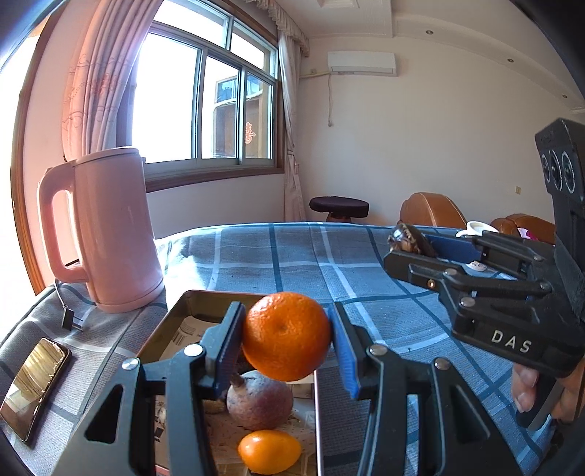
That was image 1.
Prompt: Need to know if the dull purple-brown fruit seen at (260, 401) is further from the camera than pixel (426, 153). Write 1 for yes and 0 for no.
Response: 0

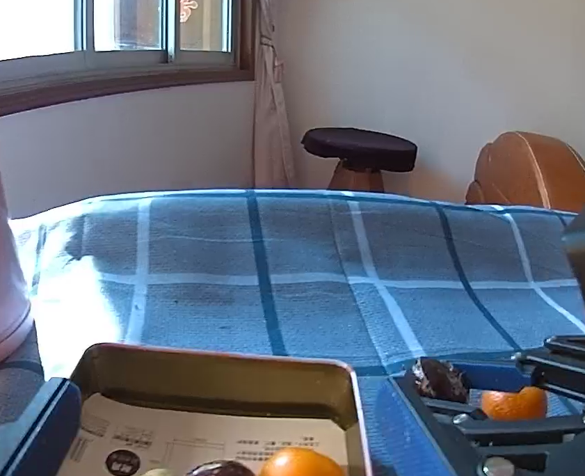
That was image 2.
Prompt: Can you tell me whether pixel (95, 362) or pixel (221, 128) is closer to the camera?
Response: Pixel (95, 362)

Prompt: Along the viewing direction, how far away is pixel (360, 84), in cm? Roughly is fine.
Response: 245 centimeters

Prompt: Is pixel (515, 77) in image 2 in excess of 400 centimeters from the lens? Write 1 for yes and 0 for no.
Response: 0

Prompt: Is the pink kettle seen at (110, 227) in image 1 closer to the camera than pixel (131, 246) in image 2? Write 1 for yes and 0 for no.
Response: 1

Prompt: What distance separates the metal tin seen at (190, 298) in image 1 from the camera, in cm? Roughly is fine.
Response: 25 centimeters

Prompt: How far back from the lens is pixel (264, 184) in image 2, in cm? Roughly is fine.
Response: 253 centimeters

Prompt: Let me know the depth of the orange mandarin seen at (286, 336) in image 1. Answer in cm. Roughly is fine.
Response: 10 centimeters

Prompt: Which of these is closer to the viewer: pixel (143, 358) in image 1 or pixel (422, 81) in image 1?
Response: Pixel (143, 358) in image 1

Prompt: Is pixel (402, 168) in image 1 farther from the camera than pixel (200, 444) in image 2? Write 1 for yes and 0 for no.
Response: 1

